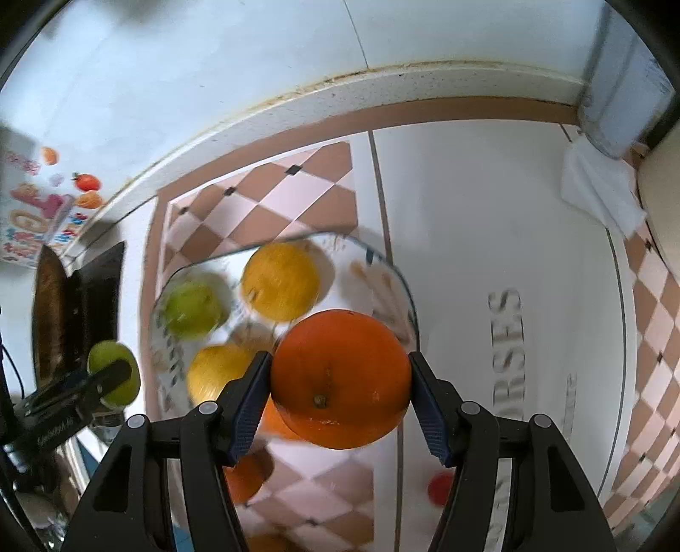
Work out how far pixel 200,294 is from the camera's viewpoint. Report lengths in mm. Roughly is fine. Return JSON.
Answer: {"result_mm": 200}
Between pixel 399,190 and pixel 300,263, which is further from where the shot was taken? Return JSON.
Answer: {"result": "pixel 399,190"}
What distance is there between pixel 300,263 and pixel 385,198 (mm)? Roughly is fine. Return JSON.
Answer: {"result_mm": 99}
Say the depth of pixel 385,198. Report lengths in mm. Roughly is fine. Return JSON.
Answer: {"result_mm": 213}
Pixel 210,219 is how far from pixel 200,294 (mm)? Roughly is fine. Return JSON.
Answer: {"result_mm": 115}
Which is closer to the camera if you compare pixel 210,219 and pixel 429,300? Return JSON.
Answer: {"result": "pixel 429,300"}
